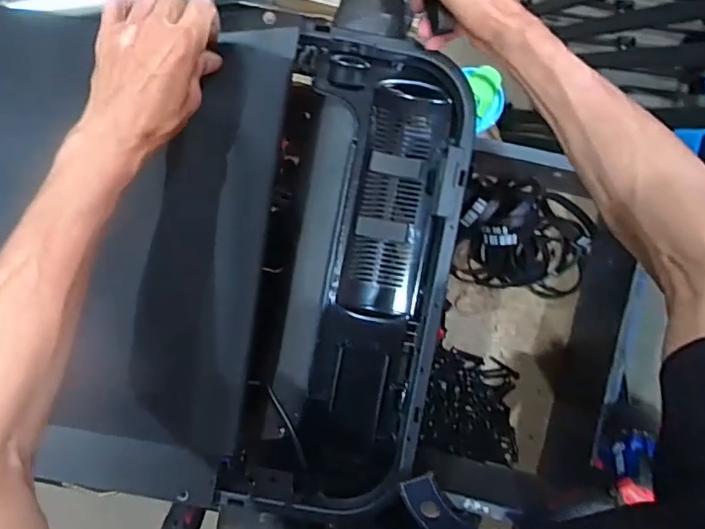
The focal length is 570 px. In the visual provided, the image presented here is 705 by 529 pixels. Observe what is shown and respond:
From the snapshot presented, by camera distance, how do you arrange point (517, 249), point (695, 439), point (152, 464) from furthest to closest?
point (517, 249)
point (152, 464)
point (695, 439)

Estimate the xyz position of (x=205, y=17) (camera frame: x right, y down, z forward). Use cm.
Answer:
(-11.6, -19.4, 43.1)

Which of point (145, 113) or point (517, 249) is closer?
point (145, 113)

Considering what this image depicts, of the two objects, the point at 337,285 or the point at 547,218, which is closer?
the point at 337,285

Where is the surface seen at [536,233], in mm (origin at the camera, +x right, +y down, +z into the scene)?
(267, -46, 857)

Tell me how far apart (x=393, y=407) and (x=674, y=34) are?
140.3 centimetres

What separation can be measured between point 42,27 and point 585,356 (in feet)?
2.84

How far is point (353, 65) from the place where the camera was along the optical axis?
57.6 cm

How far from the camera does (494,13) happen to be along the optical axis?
45.7 cm

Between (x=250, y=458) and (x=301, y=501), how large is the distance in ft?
0.25

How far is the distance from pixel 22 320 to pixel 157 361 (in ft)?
0.69

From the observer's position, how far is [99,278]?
1.749 feet

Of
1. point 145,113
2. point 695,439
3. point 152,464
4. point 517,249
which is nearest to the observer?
point 695,439

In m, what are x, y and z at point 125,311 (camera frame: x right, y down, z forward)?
(-0.223, 0.046, 0.540)

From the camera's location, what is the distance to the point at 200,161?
1.694 ft

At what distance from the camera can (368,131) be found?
592 mm

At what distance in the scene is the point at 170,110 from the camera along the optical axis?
1.380ft

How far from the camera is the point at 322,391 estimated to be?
60.2 centimetres

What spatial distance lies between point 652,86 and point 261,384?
1.53 metres

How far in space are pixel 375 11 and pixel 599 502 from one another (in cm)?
59.6

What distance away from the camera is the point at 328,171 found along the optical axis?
598 mm

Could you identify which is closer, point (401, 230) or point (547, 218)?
point (401, 230)

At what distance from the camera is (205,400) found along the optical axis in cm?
54.8
